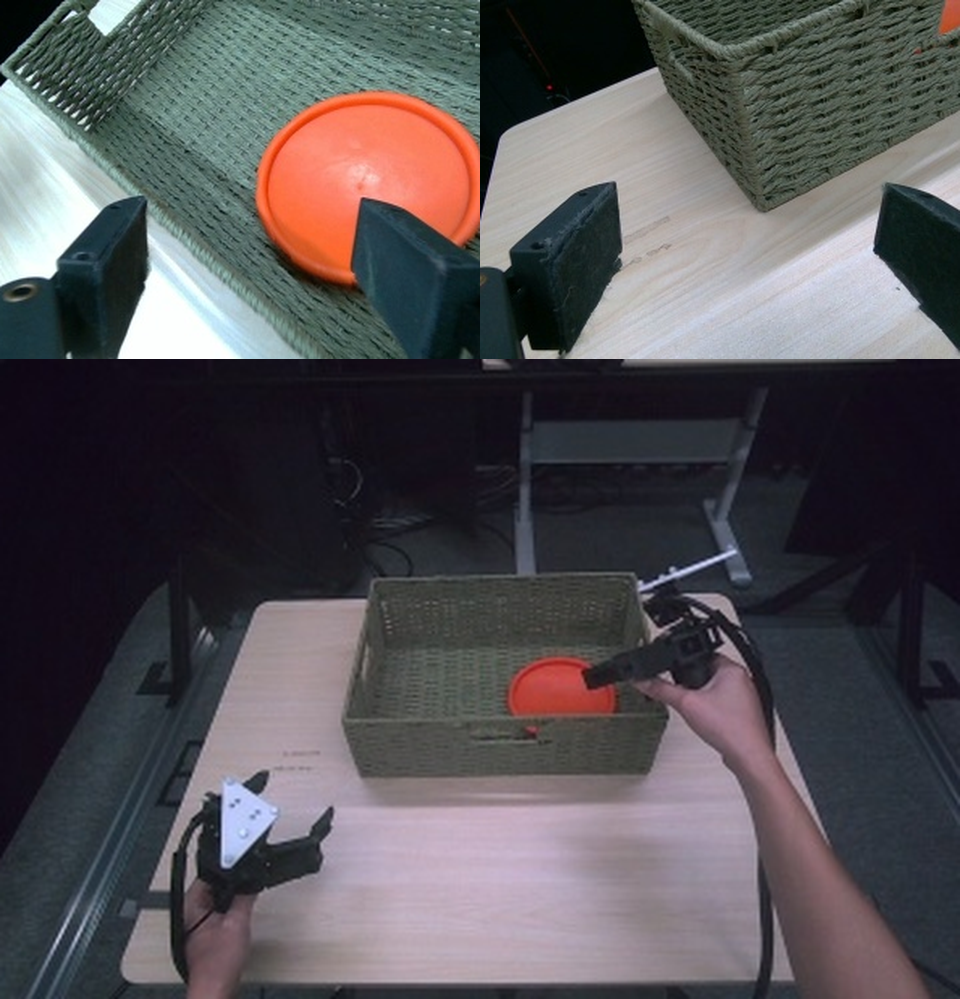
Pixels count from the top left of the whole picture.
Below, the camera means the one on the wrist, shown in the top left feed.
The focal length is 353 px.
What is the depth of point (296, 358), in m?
0.238
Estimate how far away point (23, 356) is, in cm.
5.1
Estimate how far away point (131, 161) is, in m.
0.357
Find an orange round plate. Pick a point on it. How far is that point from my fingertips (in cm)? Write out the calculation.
Where the fingertips would meet: at (243, 214), depth ≈ 11.2 cm
Orange round plate: at (369, 183), depth ≈ 24.0 cm
Ahead = object depth − fingertip depth = 24.0 − 11.2 = 12.8 cm
Right of the fingertips ≈ 9.6 cm
Down from the fingertips ≈ -1.4 cm
Straight-line distance = √(ahead² + right² + down²) = √(12.8² + 9.6² + (-1.4)²) = 16.1 cm
